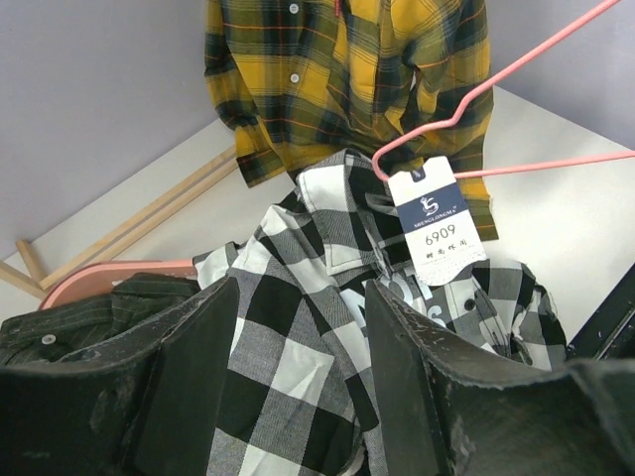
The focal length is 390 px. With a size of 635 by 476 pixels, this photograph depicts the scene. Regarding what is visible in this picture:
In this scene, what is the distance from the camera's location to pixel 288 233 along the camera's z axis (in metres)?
0.371

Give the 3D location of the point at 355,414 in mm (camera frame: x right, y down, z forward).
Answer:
(29, 129, 288)

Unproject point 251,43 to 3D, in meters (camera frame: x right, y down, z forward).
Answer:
(-0.095, -0.289, 0.565)

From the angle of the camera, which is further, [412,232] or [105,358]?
[412,232]

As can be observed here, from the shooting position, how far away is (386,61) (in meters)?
0.420

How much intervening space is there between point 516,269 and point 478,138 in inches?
8.26

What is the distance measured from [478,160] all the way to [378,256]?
1.182 ft

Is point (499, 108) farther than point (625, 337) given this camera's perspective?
Yes

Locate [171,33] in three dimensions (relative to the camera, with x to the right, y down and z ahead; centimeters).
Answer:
(-23.4, -33.5, 62.0)

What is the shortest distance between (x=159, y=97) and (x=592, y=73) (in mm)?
724

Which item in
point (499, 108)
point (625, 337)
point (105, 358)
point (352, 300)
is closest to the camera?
point (105, 358)

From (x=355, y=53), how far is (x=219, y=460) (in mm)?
425

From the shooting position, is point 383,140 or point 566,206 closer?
point 383,140

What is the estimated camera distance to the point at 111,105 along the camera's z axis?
24.68 inches

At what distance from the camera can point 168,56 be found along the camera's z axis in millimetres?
638

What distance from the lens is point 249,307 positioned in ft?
1.035

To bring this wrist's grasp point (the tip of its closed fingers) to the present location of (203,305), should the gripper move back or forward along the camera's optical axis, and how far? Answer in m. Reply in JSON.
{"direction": "back", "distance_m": 0.037}

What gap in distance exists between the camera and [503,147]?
0.655 m

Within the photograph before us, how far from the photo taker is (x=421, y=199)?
0.291m

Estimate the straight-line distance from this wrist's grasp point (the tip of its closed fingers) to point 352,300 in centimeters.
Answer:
19.0

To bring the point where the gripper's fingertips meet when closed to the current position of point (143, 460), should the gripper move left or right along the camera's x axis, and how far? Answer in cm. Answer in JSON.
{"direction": "left", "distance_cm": 3.6}

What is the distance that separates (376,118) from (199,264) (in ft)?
0.911

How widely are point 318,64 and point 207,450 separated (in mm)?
542

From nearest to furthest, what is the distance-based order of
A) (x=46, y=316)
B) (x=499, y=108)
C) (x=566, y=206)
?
(x=46, y=316) < (x=566, y=206) < (x=499, y=108)

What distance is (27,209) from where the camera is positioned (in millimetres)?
634

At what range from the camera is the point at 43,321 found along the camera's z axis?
1.205 ft

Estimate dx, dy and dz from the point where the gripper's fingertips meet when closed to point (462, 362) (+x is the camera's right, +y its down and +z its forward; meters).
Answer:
(0.025, 0.003, -0.080)
